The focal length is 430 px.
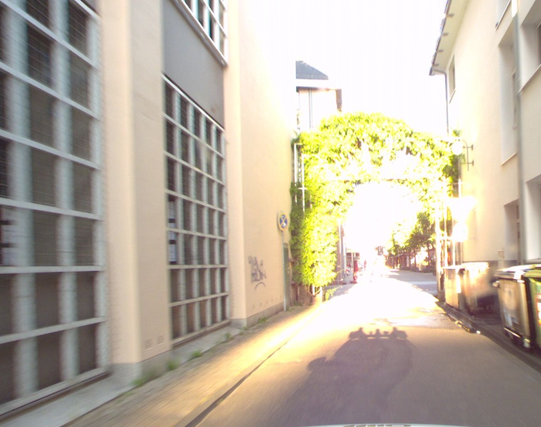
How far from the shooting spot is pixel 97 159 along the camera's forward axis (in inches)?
230

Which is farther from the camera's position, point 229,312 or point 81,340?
point 229,312

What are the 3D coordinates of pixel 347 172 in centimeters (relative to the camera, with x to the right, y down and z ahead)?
(298, -152, 1609)

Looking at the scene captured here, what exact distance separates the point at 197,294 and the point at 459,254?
34.9ft

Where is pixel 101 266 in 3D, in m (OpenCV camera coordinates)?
(-1.94, 0.66, 5.72)

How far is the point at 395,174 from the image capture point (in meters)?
15.4

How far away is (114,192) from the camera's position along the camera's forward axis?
5.89 meters

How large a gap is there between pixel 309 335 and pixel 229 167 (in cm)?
422

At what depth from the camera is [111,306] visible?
576cm

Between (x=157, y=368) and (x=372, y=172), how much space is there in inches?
455

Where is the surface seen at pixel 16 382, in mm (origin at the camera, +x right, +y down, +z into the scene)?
(-2262, 1559, 4426)

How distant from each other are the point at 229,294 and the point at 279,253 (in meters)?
3.88

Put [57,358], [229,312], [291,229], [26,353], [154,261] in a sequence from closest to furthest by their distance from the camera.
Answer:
[26,353], [57,358], [154,261], [229,312], [291,229]

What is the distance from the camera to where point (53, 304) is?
199 inches

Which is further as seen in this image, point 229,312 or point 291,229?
point 291,229

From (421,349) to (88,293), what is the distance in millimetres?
5013

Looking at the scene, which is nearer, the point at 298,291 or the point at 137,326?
the point at 137,326

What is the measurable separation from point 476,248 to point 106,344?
422 inches

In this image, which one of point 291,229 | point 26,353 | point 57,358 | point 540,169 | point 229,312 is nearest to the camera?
point 26,353

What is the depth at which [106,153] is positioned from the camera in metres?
5.93

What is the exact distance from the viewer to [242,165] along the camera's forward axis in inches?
406

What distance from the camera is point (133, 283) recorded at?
18.8 ft

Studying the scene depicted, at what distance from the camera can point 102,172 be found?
19.4ft
